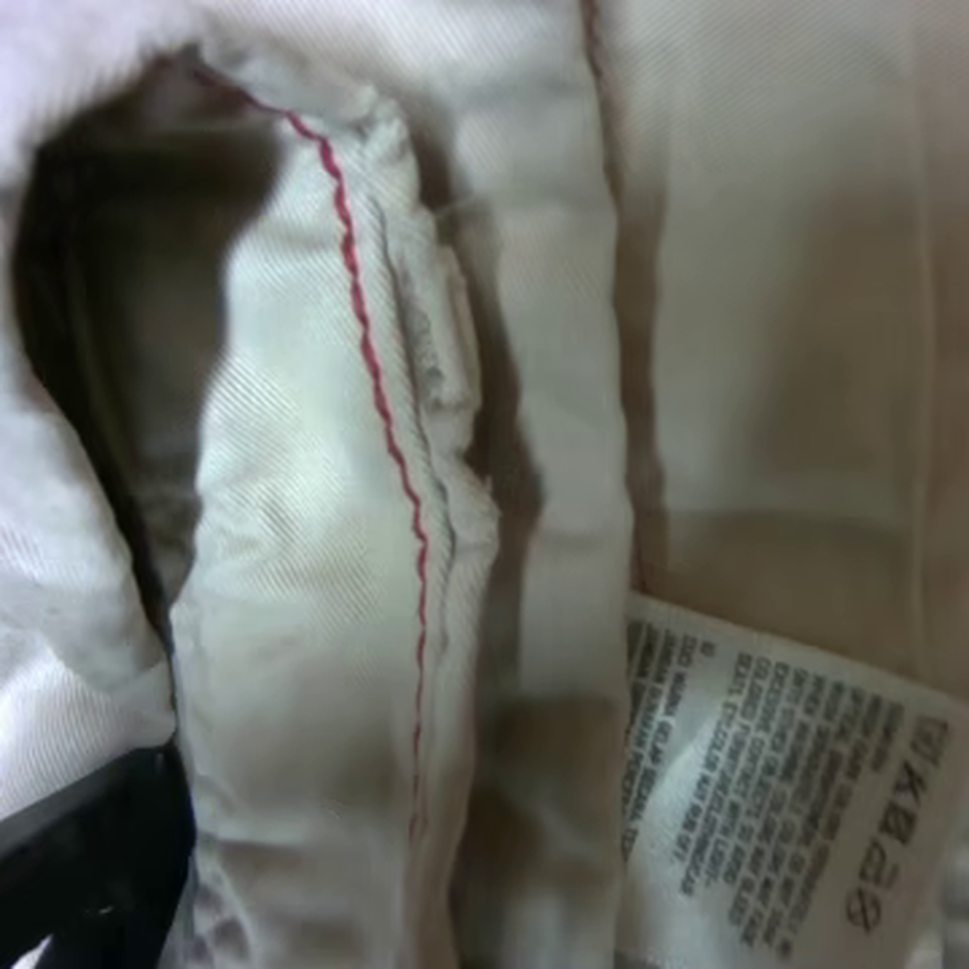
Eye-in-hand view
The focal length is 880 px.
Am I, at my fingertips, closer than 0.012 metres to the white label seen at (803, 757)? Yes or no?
no
